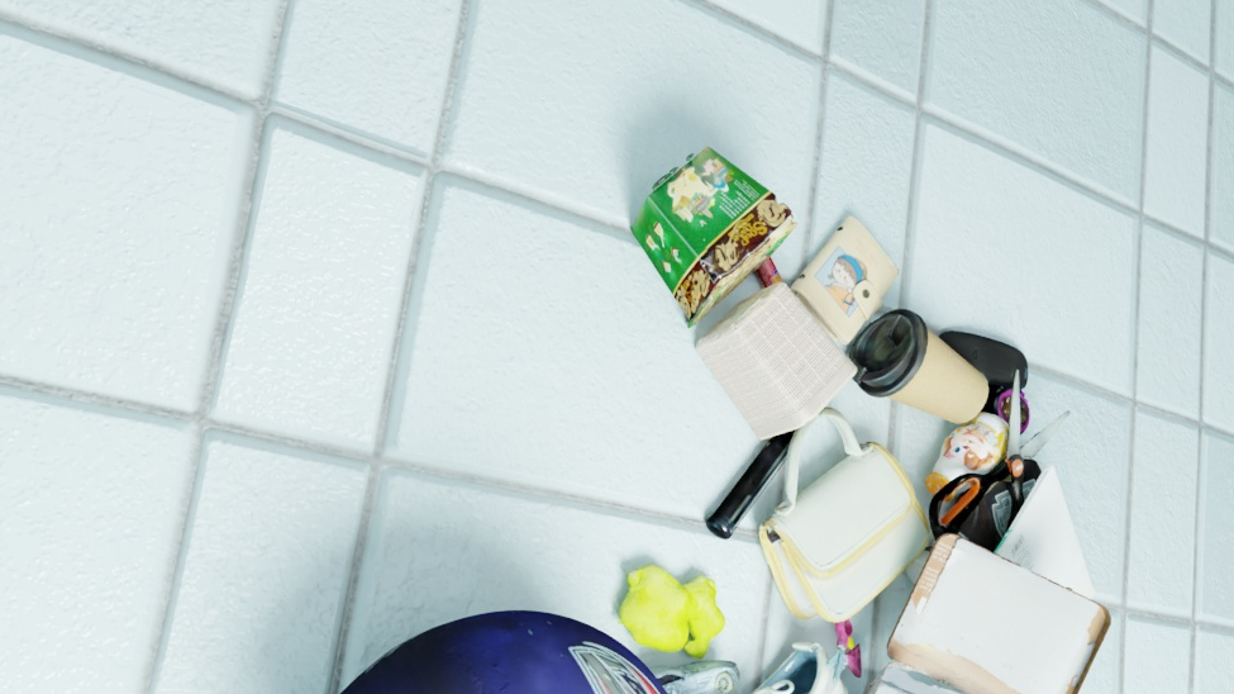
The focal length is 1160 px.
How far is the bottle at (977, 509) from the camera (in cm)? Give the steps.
Edges: (934, 539), (1036, 461)
True size across the view ≈ 13.5 cm
Size in pixels = √((1036 − 934)² + (539 − 461)²) = 128 px
Depth = focal length × true size ÷ size in pixels = 1160 × 13.5 ÷ 128 = 122.3 cm
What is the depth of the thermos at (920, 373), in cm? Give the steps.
Edges: (863, 327), (968, 421)
True size across the view ≈ 14.3 cm
Size in pixels = √((968 − 863)² + (421 − 327)²) = 141 px
Depth = focal length × true size ÷ size in pixels = 1160 × 14.3 ÷ 141 = 117.6 cm
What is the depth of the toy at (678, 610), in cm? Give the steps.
Edges: (620, 601), (725, 626)
True size across the view ≈ 9.3 cm
Size in pixels = √((725 − 620)² + (626 − 601)²) = 108 px
Depth = focal length × true size ÷ size in pixels = 1160 × 9.3 ÷ 108 = 99.9 cm
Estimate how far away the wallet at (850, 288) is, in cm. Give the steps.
Edges: (880, 244), (815, 315)
True size across the view ≈ 9.7 cm
Size in pixels = √((880 − 815)² + (315 − 244)²) = 96 px
Depth = focal length × true size ÷ size in pixels = 1160 × 9.7 ÷ 96 = 117.2 cm
